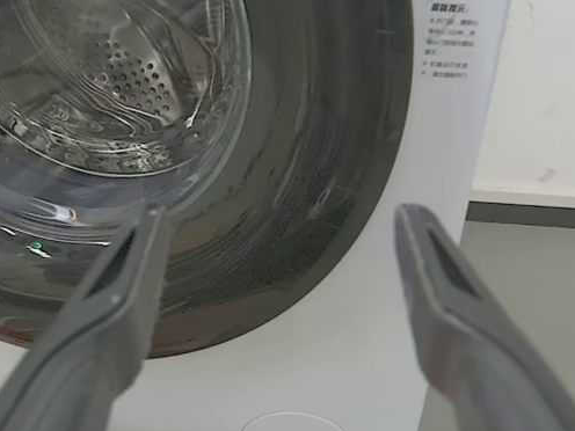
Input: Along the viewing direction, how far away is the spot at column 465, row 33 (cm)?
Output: 35.0
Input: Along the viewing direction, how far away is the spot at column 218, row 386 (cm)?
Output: 55.5
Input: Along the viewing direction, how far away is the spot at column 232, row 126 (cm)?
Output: 39.8
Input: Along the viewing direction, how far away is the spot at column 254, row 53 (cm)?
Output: 35.5
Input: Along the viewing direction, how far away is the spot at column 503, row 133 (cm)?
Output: 103.7
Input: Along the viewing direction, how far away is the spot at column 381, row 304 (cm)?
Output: 47.3
